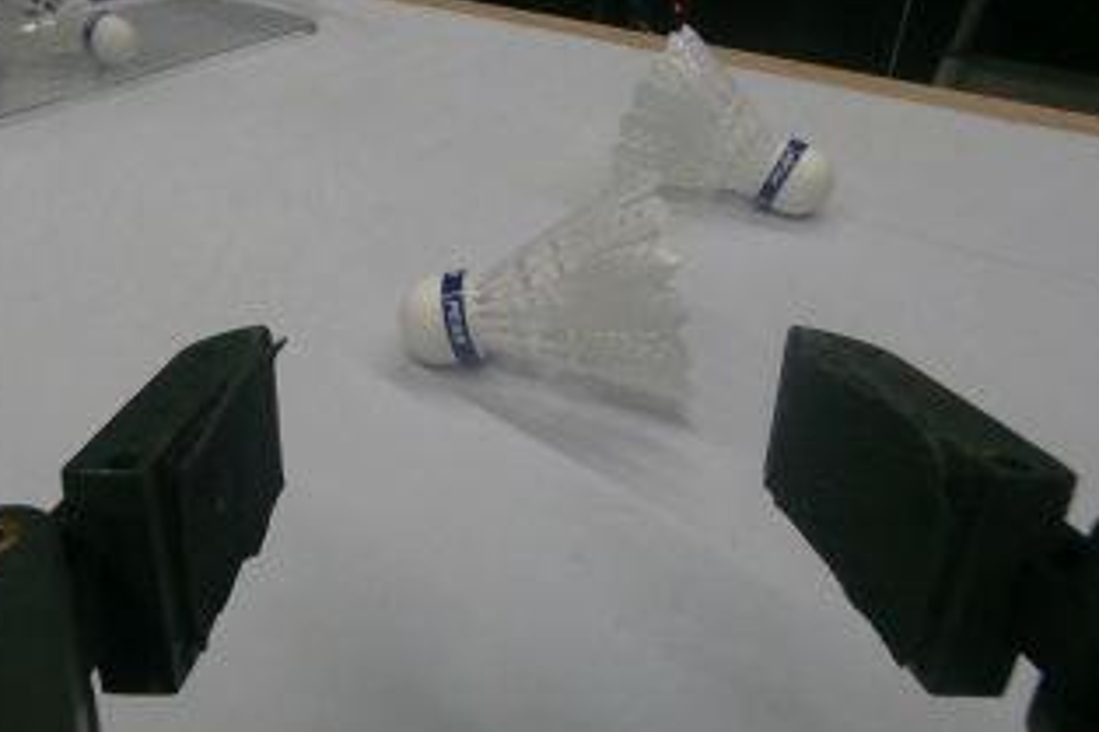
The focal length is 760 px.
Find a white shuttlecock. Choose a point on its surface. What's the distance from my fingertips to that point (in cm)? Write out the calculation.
Where the fingertips would meet: at (524, 401), depth ≈ 11.2 cm
White shuttlecock: at (698, 138), depth ≈ 28.2 cm
Forward = object depth - fingertip depth = 28.2 - 11.2 = 17.0 cm
Right of the fingertips ≈ 7.8 cm
Down from the fingertips ≈ -8.8 cm
Distance = √(forward² + right² + down²) = √(17.0² + 7.8² + (-8.8)²) = 20.7 cm
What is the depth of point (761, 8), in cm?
160.4
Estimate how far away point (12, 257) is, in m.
0.27
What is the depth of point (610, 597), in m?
0.16
